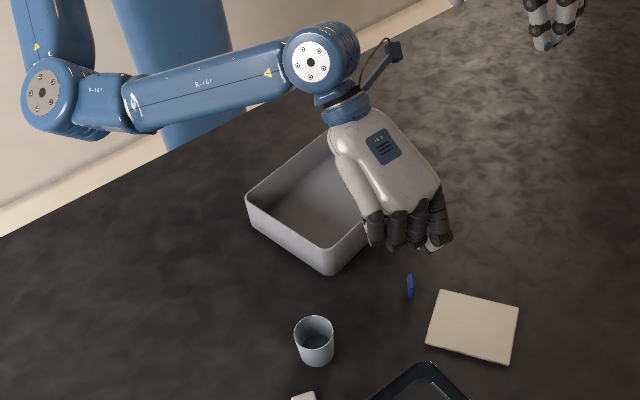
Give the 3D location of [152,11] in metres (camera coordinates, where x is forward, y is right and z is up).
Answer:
(1.475, -0.418, 0.470)

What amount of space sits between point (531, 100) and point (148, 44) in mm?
951

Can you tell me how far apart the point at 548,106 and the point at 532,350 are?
0.57 meters

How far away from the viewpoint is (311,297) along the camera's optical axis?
3.078ft

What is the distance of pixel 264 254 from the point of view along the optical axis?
100.8 cm

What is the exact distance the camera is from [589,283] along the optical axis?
0.91 meters

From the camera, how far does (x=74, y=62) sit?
3.034 ft

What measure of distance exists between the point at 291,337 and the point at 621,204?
604mm

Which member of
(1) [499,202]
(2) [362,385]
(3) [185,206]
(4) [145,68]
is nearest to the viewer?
(2) [362,385]

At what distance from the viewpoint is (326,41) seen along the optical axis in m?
0.68

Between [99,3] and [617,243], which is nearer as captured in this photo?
[617,243]

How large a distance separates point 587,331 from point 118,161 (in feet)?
6.65

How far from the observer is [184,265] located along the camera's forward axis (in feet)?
3.31

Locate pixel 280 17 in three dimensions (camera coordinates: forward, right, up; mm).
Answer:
(2615, -175, 807)

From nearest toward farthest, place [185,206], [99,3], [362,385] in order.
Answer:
1. [362,385]
2. [185,206]
3. [99,3]

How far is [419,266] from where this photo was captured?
0.96 meters

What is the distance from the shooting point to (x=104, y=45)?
2201mm

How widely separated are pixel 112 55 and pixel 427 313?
1796 mm

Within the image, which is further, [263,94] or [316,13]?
[316,13]

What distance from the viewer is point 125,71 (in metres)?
2.31

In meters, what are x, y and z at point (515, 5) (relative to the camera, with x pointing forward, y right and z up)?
(1.489, 0.493, 0.490)

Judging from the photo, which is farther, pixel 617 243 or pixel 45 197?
pixel 45 197

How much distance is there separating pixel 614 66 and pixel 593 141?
0.861 ft
